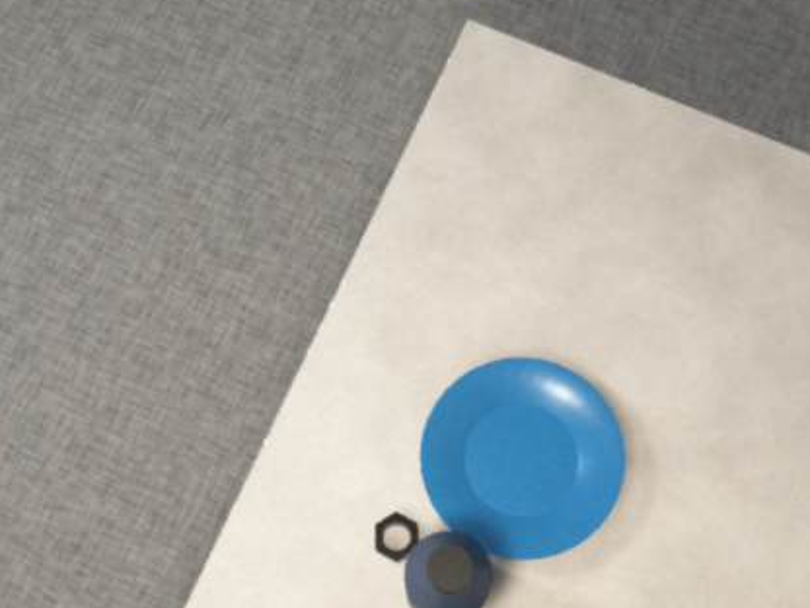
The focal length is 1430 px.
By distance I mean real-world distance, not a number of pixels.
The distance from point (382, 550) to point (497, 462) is 11.0 cm.
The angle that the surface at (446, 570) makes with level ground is 0 deg.
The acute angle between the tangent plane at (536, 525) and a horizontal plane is 25 deg.
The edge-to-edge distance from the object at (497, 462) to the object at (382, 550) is 1.6 cm.
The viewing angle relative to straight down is 17 deg.
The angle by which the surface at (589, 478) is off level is 24 deg.
